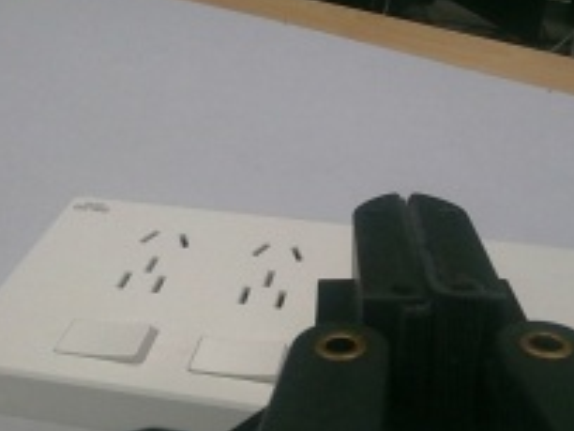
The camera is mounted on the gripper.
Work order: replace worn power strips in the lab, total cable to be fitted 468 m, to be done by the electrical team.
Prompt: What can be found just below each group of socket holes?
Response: There is a white rocker switch below each group of socket holes.

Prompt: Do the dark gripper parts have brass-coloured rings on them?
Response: Yes, they do.

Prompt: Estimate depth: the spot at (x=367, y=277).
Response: 8.2 cm

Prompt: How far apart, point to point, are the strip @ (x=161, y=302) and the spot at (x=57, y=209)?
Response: 11.1 cm

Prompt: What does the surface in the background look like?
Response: It is a plain, pale bluish-grey surface with a light wood-coloured edge.

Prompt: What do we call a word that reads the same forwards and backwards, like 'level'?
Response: A word that reads the same in both directions is called a palindrome.

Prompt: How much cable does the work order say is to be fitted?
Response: The work order says 468 m of cable is to be fitted.

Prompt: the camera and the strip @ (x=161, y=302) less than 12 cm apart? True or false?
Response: false

